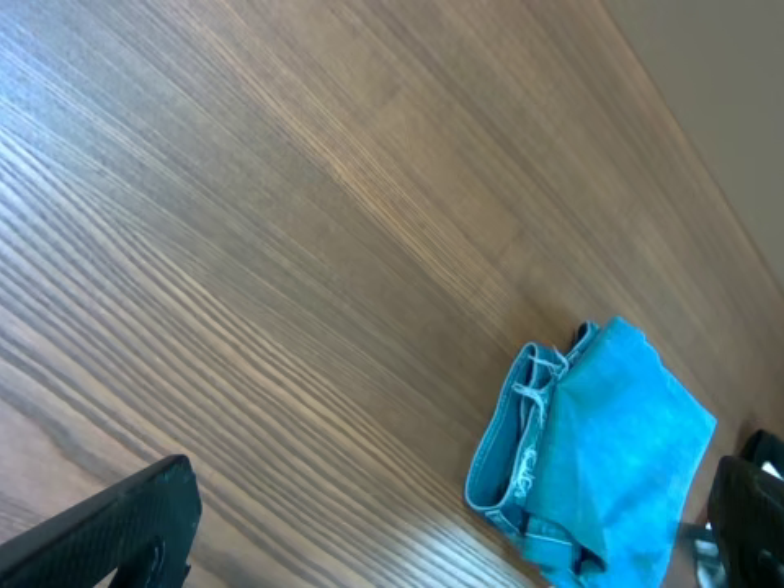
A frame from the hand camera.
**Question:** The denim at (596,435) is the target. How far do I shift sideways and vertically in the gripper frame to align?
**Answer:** 126 mm right, then 253 mm down

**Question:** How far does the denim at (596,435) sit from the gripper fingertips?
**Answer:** roughly 416 mm

